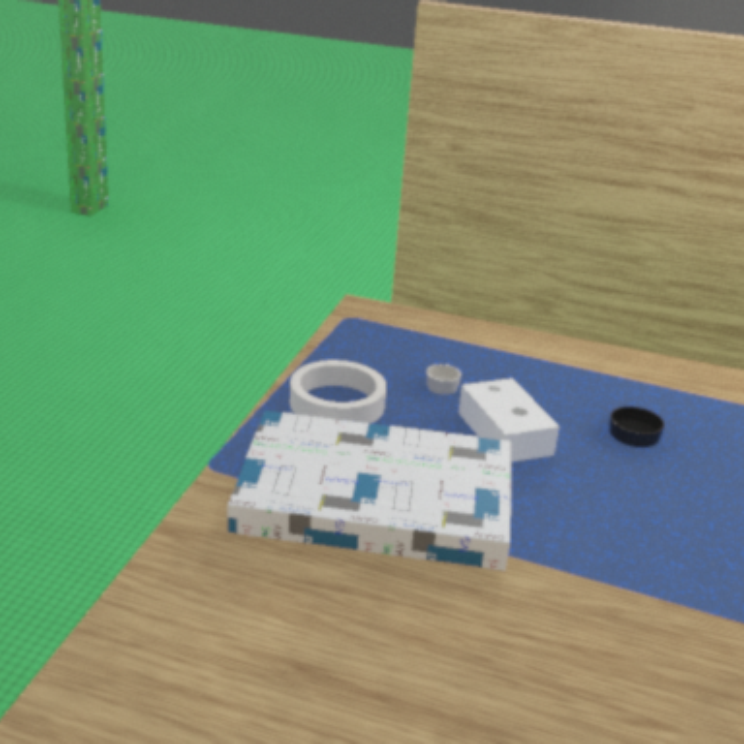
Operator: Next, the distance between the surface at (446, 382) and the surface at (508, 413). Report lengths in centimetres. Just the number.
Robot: 9.8
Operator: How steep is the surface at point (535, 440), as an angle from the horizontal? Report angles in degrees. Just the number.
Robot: 89
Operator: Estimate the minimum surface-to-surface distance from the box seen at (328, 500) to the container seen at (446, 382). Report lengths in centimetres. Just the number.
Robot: 11.9
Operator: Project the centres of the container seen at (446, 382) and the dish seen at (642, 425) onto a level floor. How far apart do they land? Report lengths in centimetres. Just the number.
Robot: 19.5
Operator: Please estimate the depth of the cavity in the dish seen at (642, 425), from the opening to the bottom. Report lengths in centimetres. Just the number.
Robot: 1.4
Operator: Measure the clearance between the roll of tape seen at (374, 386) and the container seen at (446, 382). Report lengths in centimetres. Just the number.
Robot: 5.4
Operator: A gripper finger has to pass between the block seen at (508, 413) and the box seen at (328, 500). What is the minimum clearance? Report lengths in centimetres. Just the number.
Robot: 0.6
